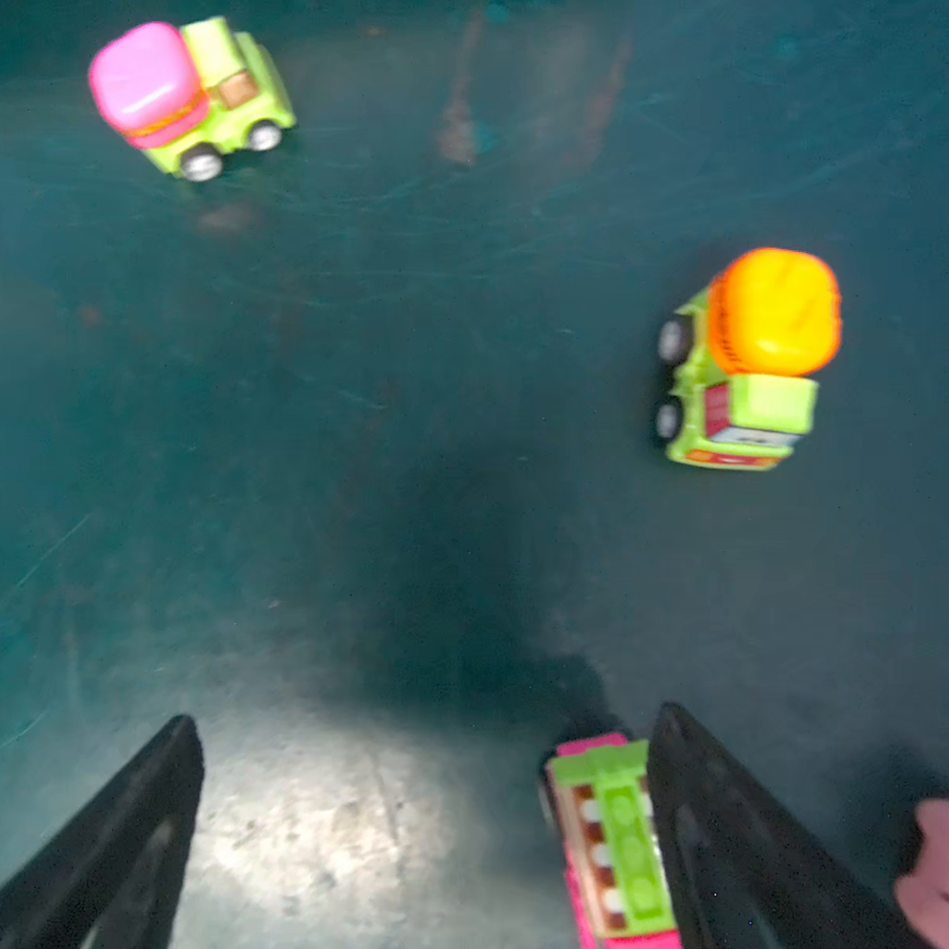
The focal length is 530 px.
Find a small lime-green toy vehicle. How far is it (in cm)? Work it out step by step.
Position in the image: (188, 90)
Edges: (118, 131), (269, 55)
Apparent size = sqrt((269 - 118)^2 + (131 - 55)^2) = 169 px
Physical size ≈ 5.5 cm
Distance = focal length * physical size / apparent size = 530 * 5.5 / 169 = 17.2 cm
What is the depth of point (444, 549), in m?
0.159
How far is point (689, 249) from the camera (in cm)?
16.9
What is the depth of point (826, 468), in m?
0.155
